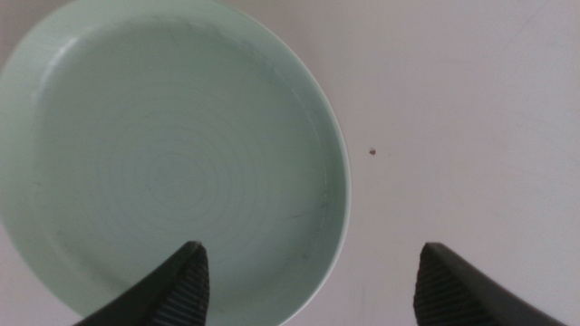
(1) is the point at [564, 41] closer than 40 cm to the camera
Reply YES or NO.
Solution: YES
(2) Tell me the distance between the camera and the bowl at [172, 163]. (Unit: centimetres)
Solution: 22.2
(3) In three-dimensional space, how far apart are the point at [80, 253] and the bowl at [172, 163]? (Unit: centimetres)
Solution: 7.2
